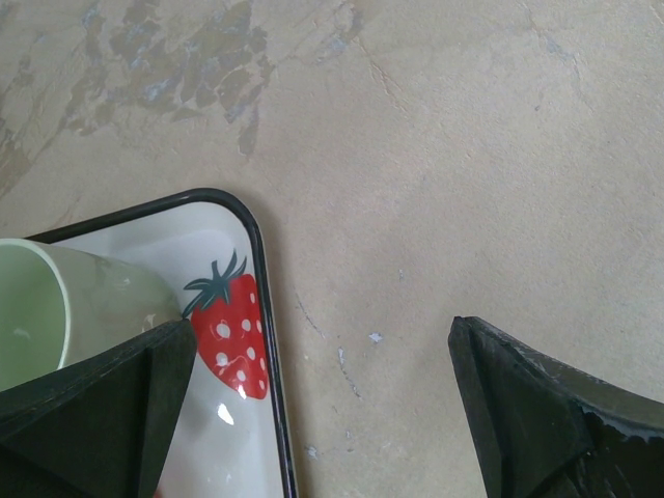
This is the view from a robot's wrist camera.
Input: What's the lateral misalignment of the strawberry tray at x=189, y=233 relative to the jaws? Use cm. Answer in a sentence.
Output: The left/right displacement of the strawberry tray at x=189, y=233 relative to the tool tip is 9 centimeters to the left.
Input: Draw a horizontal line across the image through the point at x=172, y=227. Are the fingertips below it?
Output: Yes.
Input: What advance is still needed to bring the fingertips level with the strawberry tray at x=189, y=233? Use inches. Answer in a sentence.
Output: Moving straight along its axis, the tool tip reaches the level of the strawberry tray at x=189, y=233 after 5 inches.
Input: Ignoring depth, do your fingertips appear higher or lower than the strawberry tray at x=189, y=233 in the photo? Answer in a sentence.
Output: In the photo, the fingertips appear lower than the strawberry tray at x=189, y=233.
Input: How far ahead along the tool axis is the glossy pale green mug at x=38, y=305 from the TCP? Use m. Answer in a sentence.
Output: The forward distance from the fingertips along the gripper's axis to the glossy pale green mug at x=38, y=305 is 0.06 meters.
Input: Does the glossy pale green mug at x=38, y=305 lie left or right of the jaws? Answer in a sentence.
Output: Relative to the end effector, the glossy pale green mug at x=38, y=305 falls on the left.
